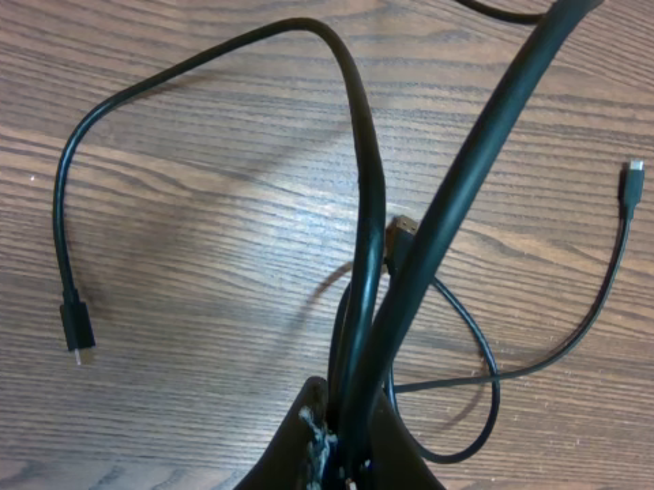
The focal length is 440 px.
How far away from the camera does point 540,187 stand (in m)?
0.287

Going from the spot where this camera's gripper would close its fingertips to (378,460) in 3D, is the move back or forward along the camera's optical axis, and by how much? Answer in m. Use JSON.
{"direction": "back", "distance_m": 0.034}

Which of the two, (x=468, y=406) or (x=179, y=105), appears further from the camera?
(x=468, y=406)

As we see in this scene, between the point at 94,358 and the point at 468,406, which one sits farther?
the point at 468,406

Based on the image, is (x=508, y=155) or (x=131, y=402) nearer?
(x=131, y=402)

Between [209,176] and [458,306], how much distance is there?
0.167m

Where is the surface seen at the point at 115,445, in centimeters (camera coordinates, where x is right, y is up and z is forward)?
(-11.0, -10.4, 23.4)

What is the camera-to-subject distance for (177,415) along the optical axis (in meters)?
0.240

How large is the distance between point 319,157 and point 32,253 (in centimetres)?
15.5

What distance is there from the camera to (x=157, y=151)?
0.238 metres

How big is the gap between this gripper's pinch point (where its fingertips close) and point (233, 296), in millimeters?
161

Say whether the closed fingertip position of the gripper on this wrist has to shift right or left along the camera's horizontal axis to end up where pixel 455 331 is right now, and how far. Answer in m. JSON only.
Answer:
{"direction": "right", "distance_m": 0.077}

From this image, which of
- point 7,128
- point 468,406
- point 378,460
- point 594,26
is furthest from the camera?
point 594,26

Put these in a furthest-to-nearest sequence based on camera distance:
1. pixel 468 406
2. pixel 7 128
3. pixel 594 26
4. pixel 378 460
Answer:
pixel 594 26, pixel 468 406, pixel 7 128, pixel 378 460

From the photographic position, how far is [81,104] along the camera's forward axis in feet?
0.756

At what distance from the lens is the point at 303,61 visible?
254 mm

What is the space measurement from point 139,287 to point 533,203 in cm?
24.5

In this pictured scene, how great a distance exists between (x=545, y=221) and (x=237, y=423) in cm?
23.1

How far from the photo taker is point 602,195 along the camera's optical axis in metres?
0.298

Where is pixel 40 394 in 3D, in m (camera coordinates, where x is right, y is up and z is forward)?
(-0.143, -0.074, 0.227)

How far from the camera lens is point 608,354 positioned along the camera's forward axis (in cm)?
29.9

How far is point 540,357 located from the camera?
0.942 ft

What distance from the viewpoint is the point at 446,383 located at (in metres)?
0.272

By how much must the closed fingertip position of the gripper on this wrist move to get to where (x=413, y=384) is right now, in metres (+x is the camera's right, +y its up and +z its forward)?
(0.049, -0.052, 0.173)

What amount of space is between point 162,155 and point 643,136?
32.4 centimetres

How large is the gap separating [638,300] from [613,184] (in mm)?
86

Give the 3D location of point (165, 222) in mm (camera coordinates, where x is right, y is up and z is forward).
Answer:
(-85, 12, 239)
